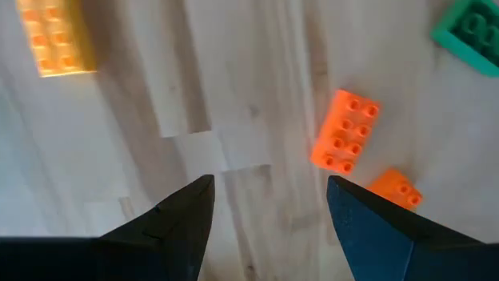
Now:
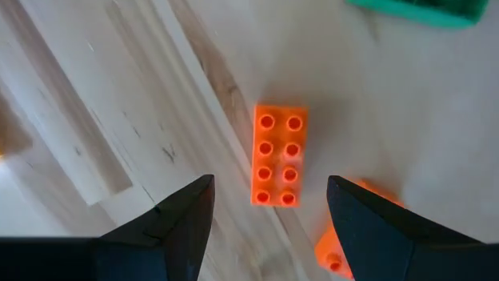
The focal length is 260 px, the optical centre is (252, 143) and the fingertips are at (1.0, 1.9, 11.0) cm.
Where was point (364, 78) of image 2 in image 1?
[419, 95]
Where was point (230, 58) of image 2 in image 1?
[330, 49]
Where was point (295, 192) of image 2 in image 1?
[353, 163]
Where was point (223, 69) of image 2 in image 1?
[321, 55]
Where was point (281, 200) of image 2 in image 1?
[342, 167]
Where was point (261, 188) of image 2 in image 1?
[331, 154]
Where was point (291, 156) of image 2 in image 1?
[362, 135]
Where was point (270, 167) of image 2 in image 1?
[344, 139]
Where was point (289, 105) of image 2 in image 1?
[368, 97]
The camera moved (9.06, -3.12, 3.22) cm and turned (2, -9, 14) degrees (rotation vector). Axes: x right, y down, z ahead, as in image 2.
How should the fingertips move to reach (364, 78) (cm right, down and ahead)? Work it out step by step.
Same point in image 1: (419, 95)
Lens distortion: small
With the camera's turn undone = (419, 95) rotated by (-2, 9, -14) degrees = (463, 51)
Parallax in x = 463 - 364 = 99 px
Pixels from centre = 463 - 252 = 211 px
Depth = (focal length · move right - pixels from centre · move ahead) / parallax = (260 · 9.06 - 211 · 3.22) / 99 = (2355.6 - 679.42) / 99 = 1676.18 / 99 = 16.9 cm
Right of the camera = (x - centre x) · depth / focal length = (364 - 252) · 16.9 / 260 = 7.3 cm
Down from the camera = (y - centre y) · depth / focal length = (78 - 143) · 16.9 / 260 = -4.2 cm
From the fingertips = (right, down, depth) - fingertips = (7.3, -4.2, 16.9) - (1.0, 1.9, 11.0) = (6.3, -6.1, 5.9) cm
Between the fingers? no
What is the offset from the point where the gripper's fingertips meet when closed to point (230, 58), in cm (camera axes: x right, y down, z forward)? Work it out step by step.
Same point in image 1: (330, 49)
Lens distortion: small
With the camera's turn undone = (330, 49) rotated by (-2, 9, -14) degrees = (349, 33)
Parallax in x = 349 - 230 = 119 px
Pixels from centre = 349 - 252 = 97 px
Depth = (focal length · move right - pixels from centre · move ahead) / parallax = (260 · 9.06 - 97 · 3.22) / 119 = (2355.6 - 312.34) / 119 = 2043.26 / 119 = 17.2 cm
Right of the camera = (x - centre x) · depth / focal length = (230 - 252) · 17.2 / 260 = -1.5 cm
Down from the camera = (y - centre y) · depth / focal length = (58 - 143) · 17.2 / 260 = -5.6 cm
From the fingertips = (right, down, depth) - fingertips = (-1.5, -5.6, 17.2) - (1.0, 1.9, 11.0) = (-2.5, -7.5, 6.2) cm
Between the fingers? no
